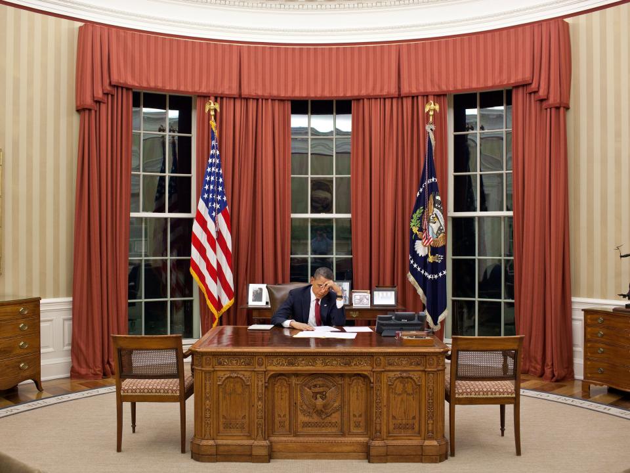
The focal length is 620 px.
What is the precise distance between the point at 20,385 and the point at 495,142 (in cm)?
570

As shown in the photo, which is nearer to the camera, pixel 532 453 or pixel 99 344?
pixel 532 453

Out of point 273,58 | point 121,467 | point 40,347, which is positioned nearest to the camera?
point 121,467

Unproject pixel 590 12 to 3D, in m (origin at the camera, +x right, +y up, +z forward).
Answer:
(2.85, 2.31, 6.39)

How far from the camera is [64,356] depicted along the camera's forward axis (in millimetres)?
6598

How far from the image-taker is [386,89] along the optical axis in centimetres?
710

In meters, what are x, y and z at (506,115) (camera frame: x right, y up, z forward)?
(2.19, 1.38, 7.08)

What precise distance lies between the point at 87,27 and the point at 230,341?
4.10 metres

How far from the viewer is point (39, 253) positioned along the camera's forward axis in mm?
6418

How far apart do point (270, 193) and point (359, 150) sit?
117cm

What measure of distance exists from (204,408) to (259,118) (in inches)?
155

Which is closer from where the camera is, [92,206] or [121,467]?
[121,467]

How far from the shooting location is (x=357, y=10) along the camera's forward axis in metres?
7.28

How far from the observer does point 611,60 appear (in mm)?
6289

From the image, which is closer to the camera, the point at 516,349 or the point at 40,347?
the point at 516,349

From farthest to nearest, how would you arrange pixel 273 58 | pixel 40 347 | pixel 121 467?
pixel 273 58
pixel 40 347
pixel 121 467

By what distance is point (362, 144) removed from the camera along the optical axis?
723 centimetres

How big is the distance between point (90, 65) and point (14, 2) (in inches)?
36.2

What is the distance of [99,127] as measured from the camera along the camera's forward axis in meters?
6.62

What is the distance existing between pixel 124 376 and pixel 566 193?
4.73 meters

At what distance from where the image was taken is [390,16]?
721 cm

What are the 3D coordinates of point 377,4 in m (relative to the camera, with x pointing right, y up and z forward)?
(0.72, 2.70, 7.21)

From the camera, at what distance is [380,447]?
407 cm
